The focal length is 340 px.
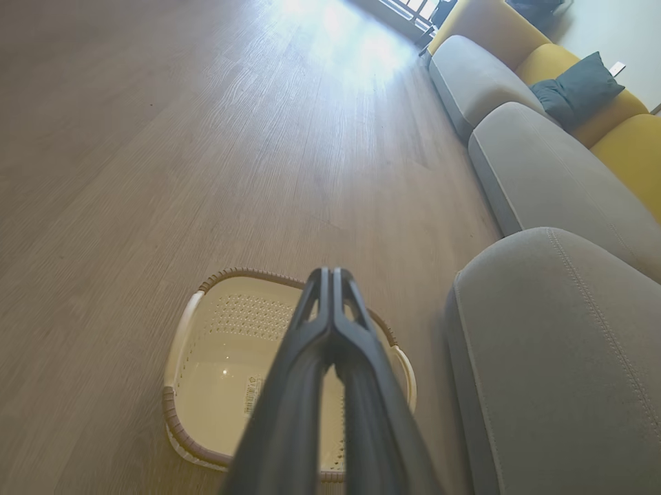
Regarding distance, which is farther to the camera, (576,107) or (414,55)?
(414,55)

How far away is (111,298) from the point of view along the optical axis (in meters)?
0.502

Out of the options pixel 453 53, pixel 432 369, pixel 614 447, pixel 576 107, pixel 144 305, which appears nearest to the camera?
pixel 614 447

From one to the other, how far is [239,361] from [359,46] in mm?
2029

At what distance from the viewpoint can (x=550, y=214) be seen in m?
1.048

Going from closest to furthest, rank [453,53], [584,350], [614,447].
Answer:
1. [614,447]
2. [584,350]
3. [453,53]

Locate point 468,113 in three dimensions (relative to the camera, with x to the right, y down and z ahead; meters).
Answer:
(0.707, -0.689, 1.681)

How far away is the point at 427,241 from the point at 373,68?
4.187ft

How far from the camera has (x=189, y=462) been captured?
423 millimetres

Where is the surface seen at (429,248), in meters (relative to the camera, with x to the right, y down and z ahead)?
(0.296, 0.003, 0.999)

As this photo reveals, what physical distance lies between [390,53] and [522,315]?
2207 millimetres

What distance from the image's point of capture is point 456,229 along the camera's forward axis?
115.7 centimetres

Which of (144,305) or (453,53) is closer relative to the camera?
(144,305)

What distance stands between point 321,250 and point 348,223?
0.146m

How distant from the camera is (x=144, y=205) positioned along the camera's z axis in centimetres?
62.4

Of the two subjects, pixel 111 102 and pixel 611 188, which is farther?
pixel 611 188

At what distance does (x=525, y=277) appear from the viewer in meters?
0.580

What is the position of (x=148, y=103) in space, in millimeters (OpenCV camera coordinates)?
(-435, -345, 797)

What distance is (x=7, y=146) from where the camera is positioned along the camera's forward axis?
0.568 m

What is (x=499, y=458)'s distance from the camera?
492mm

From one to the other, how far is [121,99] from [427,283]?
2.839ft

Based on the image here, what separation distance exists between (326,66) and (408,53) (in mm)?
1314

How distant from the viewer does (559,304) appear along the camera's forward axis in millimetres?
511
